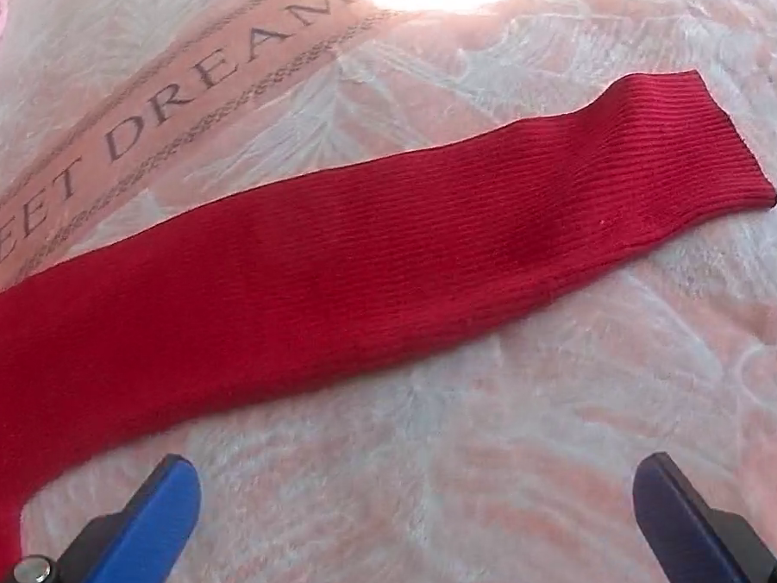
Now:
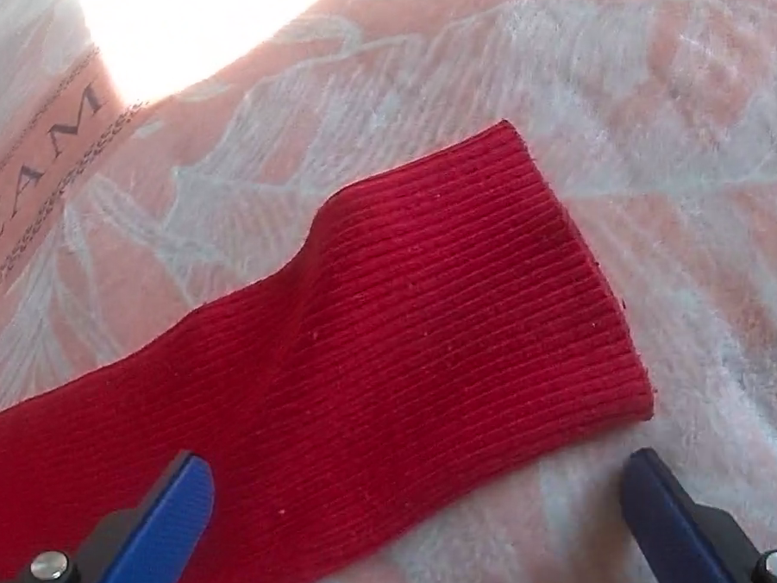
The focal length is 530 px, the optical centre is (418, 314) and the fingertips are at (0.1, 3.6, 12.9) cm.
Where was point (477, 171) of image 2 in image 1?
[688, 87]
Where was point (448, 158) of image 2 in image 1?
[675, 77]
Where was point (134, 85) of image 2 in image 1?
out of view
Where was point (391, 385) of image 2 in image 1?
[657, 171]
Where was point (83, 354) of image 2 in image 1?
[387, 145]
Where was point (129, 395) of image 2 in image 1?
[457, 164]
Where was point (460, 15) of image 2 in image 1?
[654, 15]
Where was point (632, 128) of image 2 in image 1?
[752, 90]
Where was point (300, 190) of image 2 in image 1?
[574, 78]
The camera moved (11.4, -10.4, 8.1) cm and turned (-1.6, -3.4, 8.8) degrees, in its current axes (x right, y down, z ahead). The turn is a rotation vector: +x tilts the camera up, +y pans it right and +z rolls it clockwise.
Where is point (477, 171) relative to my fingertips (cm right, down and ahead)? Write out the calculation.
Match in image 1: (688, 87)
Lens distortion: too large to triangulate
Depth by eye ≈ 13.6 cm
Right of the camera ≈ 1.6 cm
Down from the camera ≈ -3.8 cm
From the fingertips = (right, down, depth) − fingertips = (1.6, -3.8, 13.6) − (0.1, 3.6, 12.9) = (1.5, -7.4, 0.7) cm
Between the fingers? no
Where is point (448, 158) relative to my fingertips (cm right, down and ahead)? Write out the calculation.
Match in image 1: (675, 77)
Lens distortion: too large to triangulate
Depth by eye ≈ 13.8 cm
Right of the camera = (x − centre x) × depth ÷ focal length = (448 − 418) × 13.8 ÷ 530 = 0.8 cm
Down from the camera = (y − centre y) × depth ÷ focal length = (158 − 314) × 13.8 ÷ 530 = -4.1 cm
From the fingertips = (right, down, depth) − fingertips = (0.8, -4.1, 13.8) − (0.1, 3.6, 12.9) = (0.7, -7.7, 0.9) cm
Between the fingers? no
